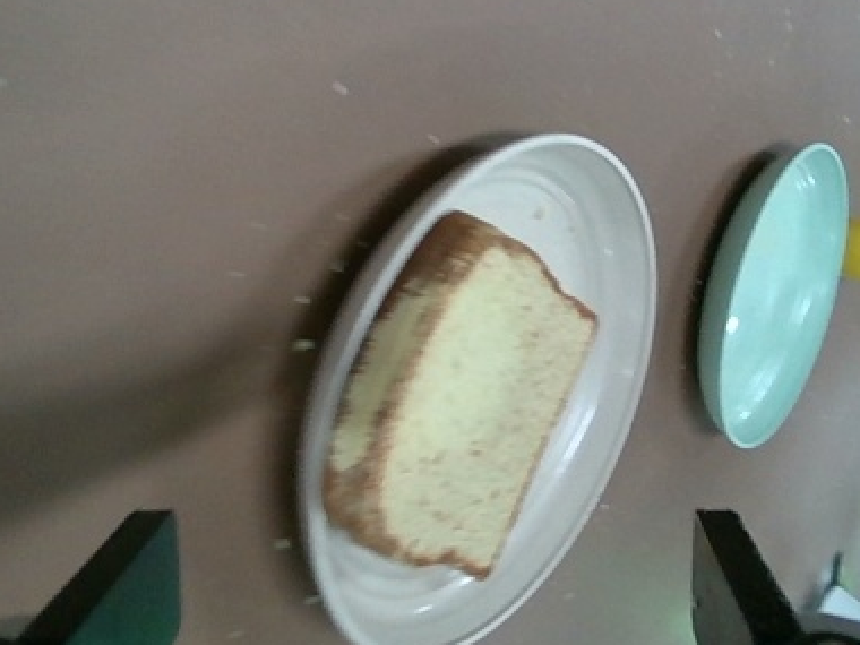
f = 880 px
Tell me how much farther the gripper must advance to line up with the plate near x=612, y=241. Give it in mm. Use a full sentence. Along the gripper's pointing direction, the plate near x=612, y=241 lies ahead of the fingertips by 219 mm.
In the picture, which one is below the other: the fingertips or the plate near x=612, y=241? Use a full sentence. The fingertips appear below the plate near x=612, y=241 in the picture.
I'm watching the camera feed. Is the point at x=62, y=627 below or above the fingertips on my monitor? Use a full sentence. The point at x=62, y=627 appears below the fingertips in the photo.
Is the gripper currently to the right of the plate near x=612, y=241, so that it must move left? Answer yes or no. no
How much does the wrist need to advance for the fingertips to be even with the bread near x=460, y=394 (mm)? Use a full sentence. The gripper's remaining advance to be level with the bread near x=460, y=394 is 105 mm.
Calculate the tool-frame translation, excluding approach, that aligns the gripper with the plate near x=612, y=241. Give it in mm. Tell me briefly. You'd move 61 mm right and 24 mm up.
